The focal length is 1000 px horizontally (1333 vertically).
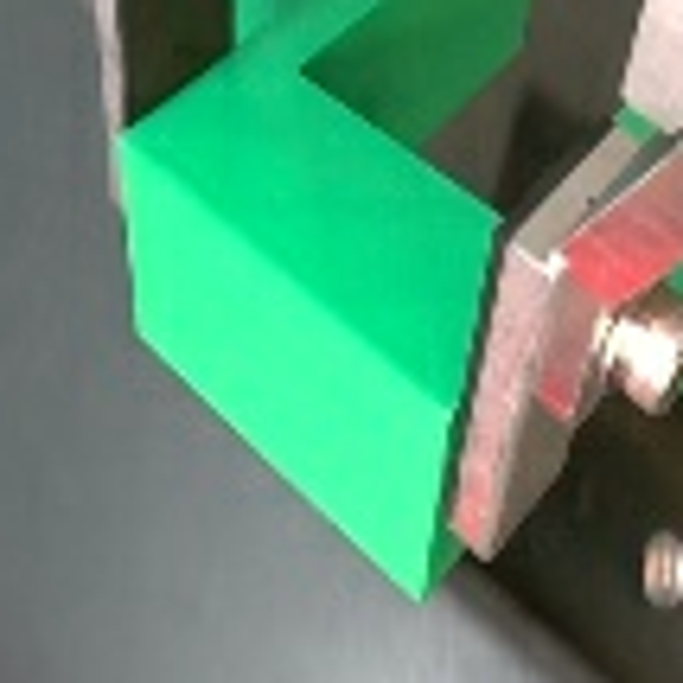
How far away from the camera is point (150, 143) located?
16.0 centimetres

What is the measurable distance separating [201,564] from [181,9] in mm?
157

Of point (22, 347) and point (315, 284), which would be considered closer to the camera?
point (315, 284)

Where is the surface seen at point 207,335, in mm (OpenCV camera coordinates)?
(-22, -1, 165)

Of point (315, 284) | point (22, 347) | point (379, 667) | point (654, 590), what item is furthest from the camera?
point (22, 347)

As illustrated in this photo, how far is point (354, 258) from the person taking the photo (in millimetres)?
150

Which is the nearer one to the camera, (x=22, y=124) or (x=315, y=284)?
(x=315, y=284)

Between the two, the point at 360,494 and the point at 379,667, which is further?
the point at 379,667

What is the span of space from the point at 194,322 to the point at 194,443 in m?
0.135

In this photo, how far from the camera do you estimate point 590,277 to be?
114 millimetres

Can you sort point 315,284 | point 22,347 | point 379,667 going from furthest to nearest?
1. point 22,347
2. point 379,667
3. point 315,284

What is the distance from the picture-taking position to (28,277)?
1.063 feet

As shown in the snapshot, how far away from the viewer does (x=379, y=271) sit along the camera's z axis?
14.8 centimetres

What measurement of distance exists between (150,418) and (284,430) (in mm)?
152

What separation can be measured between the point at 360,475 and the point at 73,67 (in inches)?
8.69

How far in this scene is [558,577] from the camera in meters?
0.258

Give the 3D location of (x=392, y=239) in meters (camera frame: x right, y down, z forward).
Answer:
(0.007, -0.011, 0.152)

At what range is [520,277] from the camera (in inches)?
4.62

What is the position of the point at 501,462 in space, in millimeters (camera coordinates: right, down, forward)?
(20, 12, 129)

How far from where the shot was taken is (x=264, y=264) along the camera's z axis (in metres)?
0.149

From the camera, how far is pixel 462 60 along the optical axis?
0.709 feet

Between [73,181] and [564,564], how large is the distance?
179mm
